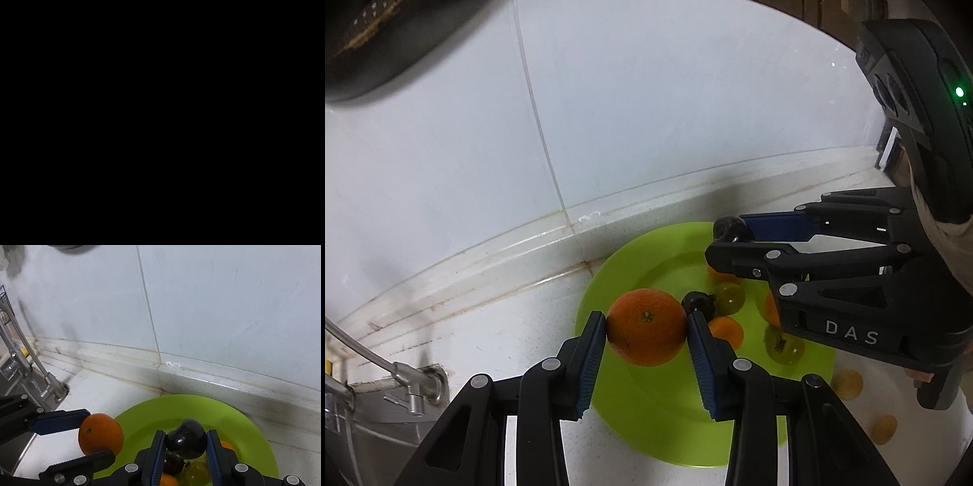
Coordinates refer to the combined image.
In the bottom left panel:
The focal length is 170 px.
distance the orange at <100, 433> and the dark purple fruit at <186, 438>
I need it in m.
About 0.066 m
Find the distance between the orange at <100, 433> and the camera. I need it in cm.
About 11.8 cm
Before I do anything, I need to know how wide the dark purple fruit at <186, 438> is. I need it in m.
About 0.027 m
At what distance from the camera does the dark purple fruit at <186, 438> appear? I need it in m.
About 0.106 m
